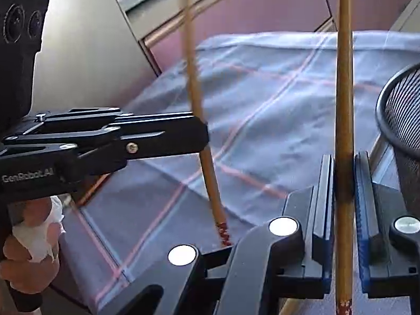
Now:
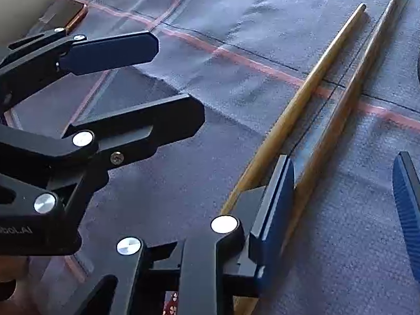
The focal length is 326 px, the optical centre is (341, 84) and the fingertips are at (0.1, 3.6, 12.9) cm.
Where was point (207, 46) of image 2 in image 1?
[257, 184]
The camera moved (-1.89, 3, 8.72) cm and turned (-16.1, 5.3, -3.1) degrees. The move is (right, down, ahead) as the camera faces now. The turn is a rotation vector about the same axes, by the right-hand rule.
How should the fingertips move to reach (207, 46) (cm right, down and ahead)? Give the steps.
In image 1: (257, 184)
Lens distortion: too large to triangulate
Depth by eye ≈ 19.6 cm
Right of the camera ≈ -8.7 cm
Down from the camera ≈ -2.4 cm
From the fingertips = (right, down, depth) - fingertips = (-8.7, -2.4, 19.6) - (0.1, 3.6, 12.9) = (-8.8, -6.0, 6.7) cm
Is that point where the fingertips would close? no
